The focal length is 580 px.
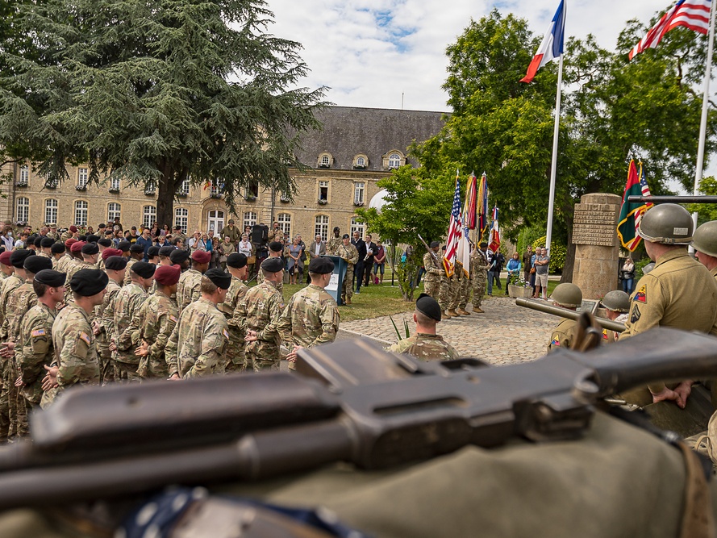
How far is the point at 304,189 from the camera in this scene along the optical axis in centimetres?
5327

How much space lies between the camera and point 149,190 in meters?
24.6

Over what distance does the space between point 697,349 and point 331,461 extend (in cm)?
90

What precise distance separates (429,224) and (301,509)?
16506 millimetres

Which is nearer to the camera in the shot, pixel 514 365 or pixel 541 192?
pixel 514 365

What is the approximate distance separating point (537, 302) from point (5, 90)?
90.5 feet

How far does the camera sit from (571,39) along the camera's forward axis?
25.9 meters

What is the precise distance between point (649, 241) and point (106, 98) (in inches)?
892

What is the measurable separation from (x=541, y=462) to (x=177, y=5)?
1033 inches

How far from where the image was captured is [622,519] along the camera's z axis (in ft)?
3.07

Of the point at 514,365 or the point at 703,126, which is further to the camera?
the point at 703,126

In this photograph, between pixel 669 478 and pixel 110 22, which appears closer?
pixel 669 478

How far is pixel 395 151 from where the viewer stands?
53.5m

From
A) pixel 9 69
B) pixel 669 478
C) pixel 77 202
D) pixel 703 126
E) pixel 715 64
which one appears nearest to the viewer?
pixel 669 478

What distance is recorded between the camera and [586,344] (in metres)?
1.32

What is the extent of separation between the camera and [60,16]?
2491cm

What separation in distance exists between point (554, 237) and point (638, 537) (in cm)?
3144

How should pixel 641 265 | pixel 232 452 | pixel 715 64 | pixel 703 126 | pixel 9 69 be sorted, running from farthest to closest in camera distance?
pixel 9 69, pixel 715 64, pixel 641 265, pixel 703 126, pixel 232 452

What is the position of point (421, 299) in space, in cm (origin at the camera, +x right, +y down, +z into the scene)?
(52, 25, 479)

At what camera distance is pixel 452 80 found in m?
27.2

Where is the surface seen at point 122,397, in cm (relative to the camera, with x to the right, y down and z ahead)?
(-31, 17, 77)

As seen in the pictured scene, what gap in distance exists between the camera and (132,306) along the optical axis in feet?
22.5

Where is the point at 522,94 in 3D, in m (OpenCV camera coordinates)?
(7.31, -7.79, 26.13)
